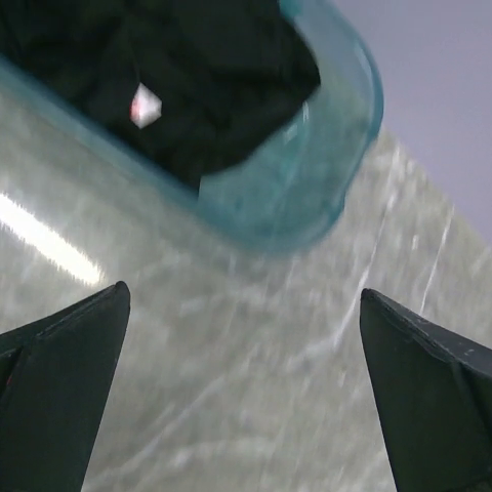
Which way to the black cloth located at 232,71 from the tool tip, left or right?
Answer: left
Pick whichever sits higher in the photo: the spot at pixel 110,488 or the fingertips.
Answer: the fingertips
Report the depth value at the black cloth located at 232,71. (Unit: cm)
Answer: 38.3
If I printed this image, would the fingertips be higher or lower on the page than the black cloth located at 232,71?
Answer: lower
